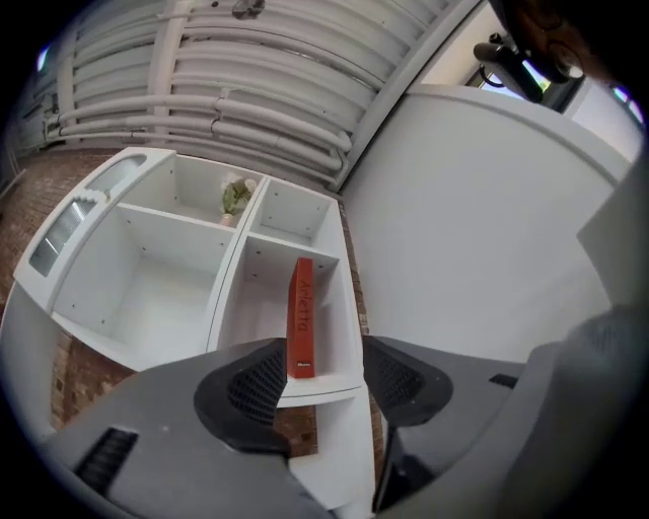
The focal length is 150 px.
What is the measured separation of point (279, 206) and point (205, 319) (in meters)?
0.531

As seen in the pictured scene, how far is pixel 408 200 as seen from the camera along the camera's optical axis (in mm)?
682

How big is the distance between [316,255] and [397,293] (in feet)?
1.401

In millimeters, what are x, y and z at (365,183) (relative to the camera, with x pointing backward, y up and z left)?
(-1086, 578, -308)

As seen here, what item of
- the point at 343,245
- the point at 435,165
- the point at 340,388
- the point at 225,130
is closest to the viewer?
the point at 340,388

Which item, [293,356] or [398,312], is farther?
[398,312]

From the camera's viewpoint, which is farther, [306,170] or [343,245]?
[306,170]

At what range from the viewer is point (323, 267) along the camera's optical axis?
0.473 metres

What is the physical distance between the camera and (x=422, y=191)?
0.610 meters

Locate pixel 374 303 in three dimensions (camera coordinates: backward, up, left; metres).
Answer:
(-0.736, -0.225, -0.249)

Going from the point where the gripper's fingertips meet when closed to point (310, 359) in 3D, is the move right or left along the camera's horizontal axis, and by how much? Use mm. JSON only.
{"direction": "left", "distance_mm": 34}

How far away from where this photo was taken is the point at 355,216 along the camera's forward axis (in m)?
1.113

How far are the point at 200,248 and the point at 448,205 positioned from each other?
86.6 centimetres

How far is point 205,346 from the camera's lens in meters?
0.192

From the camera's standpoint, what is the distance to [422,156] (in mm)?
627

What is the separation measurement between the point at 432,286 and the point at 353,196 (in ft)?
3.185

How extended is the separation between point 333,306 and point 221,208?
50.7cm

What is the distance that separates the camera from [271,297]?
52.8 cm

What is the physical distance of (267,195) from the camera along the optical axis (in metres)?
0.577

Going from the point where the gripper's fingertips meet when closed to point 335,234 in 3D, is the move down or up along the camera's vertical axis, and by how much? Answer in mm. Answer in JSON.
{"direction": "up", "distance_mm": 138}

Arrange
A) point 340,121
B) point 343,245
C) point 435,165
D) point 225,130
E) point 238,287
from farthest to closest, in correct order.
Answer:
1. point 340,121
2. point 225,130
3. point 435,165
4. point 343,245
5. point 238,287

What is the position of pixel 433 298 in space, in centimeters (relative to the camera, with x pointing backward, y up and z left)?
(-47.4, -14.2, -38.8)

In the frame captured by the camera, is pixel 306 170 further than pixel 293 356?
Yes

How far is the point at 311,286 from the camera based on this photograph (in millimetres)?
335

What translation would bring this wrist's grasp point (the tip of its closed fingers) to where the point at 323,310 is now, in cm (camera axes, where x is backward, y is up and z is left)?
(-34.3, -10.4, 1.2)

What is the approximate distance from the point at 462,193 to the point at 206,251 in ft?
2.918

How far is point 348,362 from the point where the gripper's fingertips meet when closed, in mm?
261
